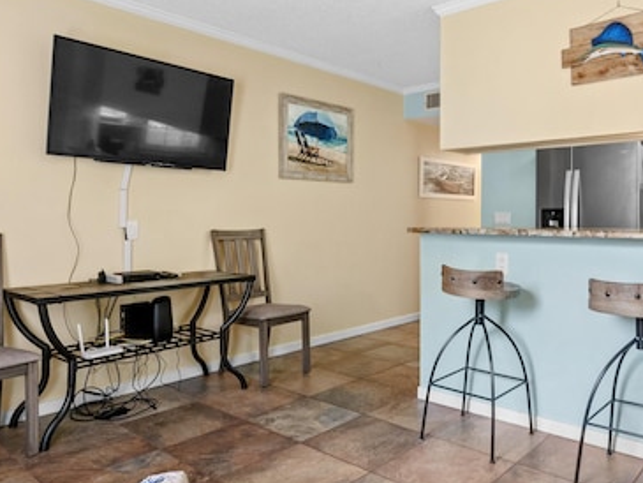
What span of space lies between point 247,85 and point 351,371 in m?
2.35

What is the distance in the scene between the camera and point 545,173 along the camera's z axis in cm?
440

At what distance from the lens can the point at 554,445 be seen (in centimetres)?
261

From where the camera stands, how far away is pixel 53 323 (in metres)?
3.46

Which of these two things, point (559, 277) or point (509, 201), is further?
point (509, 201)

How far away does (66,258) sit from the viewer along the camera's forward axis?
3.50m

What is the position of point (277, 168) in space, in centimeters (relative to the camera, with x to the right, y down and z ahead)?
(-34, -61, 453)

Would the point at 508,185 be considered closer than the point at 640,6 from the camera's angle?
No

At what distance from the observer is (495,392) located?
3.02 meters

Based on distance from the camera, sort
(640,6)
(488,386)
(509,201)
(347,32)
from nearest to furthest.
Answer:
(640,6)
(488,386)
(347,32)
(509,201)

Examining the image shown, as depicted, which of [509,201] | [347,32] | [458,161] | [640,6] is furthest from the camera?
[458,161]

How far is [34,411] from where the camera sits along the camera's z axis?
2.82 meters

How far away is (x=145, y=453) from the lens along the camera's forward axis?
9.18 feet

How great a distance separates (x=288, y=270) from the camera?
15.3ft

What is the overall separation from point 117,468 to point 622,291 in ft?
7.84

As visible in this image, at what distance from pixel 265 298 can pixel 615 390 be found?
2.65 meters

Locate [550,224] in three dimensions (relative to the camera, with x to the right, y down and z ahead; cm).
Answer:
(198, -14, 438)

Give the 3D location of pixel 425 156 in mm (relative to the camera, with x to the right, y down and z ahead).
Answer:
(1179, -965, 5880)

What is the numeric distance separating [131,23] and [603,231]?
127 inches

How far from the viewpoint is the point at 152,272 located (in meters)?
3.58

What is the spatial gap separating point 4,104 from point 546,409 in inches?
135

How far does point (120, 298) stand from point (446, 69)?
2.60 m
